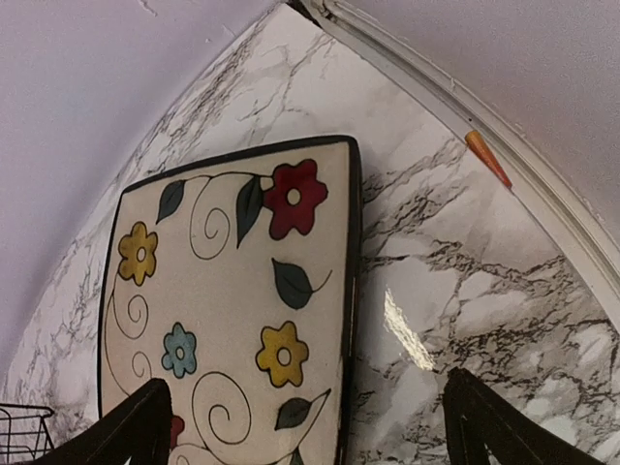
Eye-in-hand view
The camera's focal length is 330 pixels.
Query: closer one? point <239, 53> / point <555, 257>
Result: Point <555, 257>
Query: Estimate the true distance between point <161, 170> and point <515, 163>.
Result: 10.8 inches
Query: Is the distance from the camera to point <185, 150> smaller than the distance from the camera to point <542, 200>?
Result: No
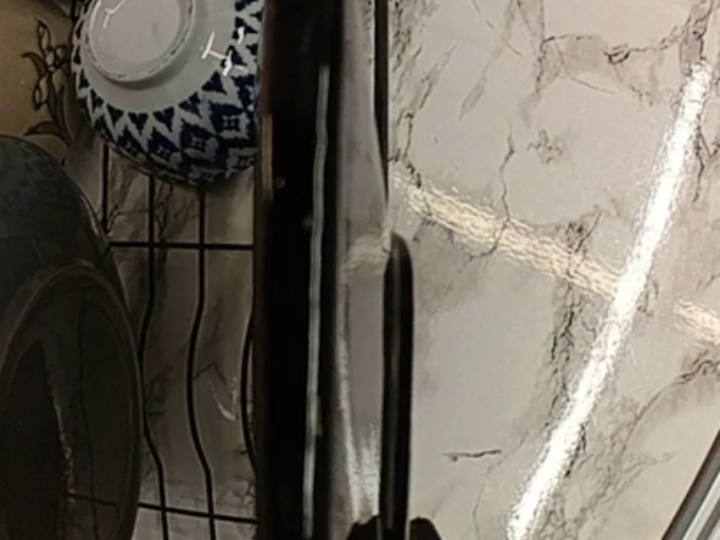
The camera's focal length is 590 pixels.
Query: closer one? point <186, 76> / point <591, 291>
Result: Point <186, 76>
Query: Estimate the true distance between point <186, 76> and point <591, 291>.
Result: 7.9 inches
